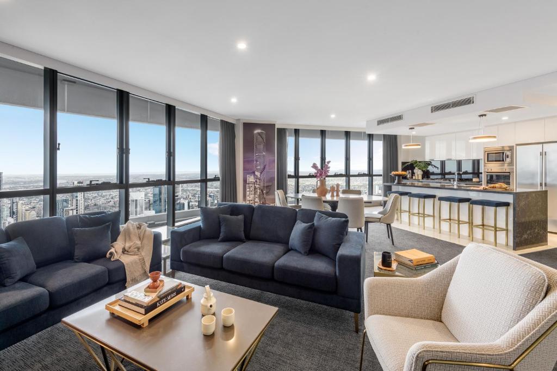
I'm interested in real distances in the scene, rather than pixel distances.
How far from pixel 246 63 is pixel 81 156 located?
2582mm

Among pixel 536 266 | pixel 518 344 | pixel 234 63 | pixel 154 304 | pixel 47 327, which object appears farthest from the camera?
pixel 234 63

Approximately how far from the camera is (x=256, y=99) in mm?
4941

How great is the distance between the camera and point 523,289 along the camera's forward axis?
1.19m

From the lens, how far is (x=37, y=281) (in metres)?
2.16

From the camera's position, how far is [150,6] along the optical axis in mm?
2125

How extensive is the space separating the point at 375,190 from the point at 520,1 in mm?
7240

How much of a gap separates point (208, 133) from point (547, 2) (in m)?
5.40

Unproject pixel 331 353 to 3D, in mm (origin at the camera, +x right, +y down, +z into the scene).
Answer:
(381, 1207, 1891)

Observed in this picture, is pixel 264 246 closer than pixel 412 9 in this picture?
No

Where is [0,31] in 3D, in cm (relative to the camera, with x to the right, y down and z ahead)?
(-265, -147, 252)

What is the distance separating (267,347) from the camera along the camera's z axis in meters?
1.95

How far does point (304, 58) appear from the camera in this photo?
3.13m

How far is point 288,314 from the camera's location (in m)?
2.41

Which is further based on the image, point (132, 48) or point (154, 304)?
point (132, 48)

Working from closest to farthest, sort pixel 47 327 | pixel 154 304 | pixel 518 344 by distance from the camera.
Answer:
pixel 518 344 → pixel 154 304 → pixel 47 327

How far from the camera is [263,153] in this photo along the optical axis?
22.7ft

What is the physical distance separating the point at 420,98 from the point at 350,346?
14.7 ft

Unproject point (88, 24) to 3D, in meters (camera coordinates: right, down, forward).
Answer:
(-1.72, -1.46, 2.39)

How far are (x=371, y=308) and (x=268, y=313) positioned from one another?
0.66 meters

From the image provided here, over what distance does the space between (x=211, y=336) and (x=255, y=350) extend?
58cm

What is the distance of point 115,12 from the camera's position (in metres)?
2.20

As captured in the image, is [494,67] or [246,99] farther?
[246,99]
